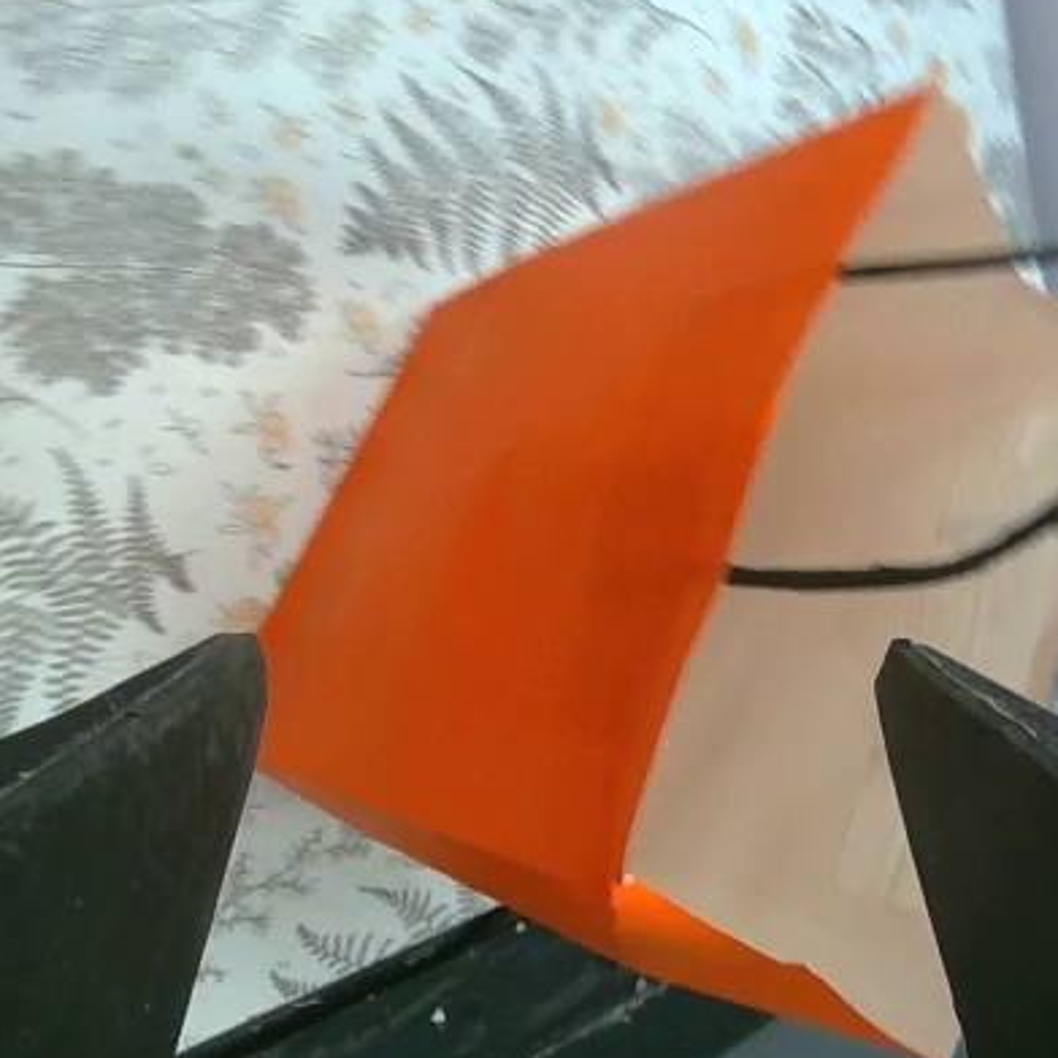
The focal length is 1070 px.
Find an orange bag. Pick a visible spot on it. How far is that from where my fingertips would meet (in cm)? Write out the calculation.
Where the fingertips would meet: pixel (572, 666), depth ~ 14.9 cm
Orange bag: pixel (491, 634), depth ~ 27.7 cm
Forward = object depth - fingertip depth = 27.7 - 14.9 = 12.8 cm
Right of the fingertips ~ -2.2 cm
Down from the fingertips ~ 0.7 cm
Total distance = sqrt(forward**2 + right**2 + down**2) = sqrt(12.8**2 + (-2.2)**2 + 0.7**2) = 13.0 cm
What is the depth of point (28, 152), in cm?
38.1
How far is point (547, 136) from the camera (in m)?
0.510
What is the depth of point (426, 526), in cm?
34.2
